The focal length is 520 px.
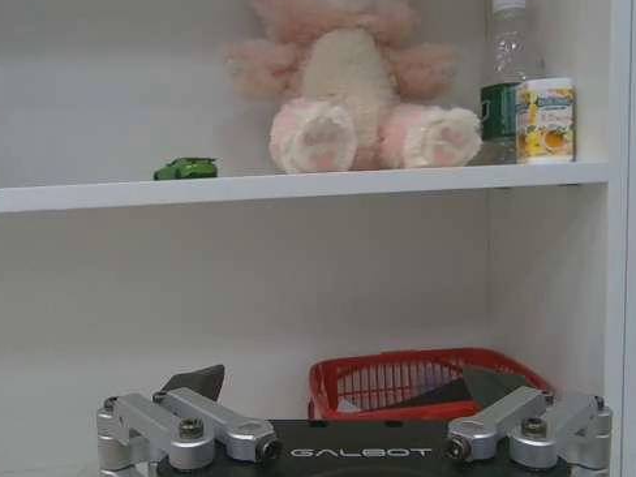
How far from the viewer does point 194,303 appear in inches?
25.76

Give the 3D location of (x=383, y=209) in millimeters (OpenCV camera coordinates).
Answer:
(86, -38, 673)

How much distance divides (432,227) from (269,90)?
0.282 meters

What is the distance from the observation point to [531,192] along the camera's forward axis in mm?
579

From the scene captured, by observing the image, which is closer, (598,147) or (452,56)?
(598,147)

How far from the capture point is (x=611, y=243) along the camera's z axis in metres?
0.452

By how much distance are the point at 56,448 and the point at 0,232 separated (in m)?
0.284

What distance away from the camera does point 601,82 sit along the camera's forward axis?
1.485 ft

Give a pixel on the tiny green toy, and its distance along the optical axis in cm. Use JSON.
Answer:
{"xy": [187, 168], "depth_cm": 47.6}

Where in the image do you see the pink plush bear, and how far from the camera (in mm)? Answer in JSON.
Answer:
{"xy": [347, 55], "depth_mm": 536}

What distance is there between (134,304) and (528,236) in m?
0.484

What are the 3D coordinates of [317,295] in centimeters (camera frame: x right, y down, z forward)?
(-0.1, 7.5, 67.2)

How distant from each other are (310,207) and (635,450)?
43.3cm

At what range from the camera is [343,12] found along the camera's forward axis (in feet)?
1.767

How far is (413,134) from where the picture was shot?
0.474 metres

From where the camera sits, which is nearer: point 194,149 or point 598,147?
point 598,147

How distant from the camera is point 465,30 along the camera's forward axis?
66.2cm

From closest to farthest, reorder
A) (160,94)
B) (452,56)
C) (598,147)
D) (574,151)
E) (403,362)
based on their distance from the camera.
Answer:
(598,147) < (574,151) < (452,56) < (160,94) < (403,362)

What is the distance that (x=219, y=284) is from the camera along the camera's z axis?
0.656 metres
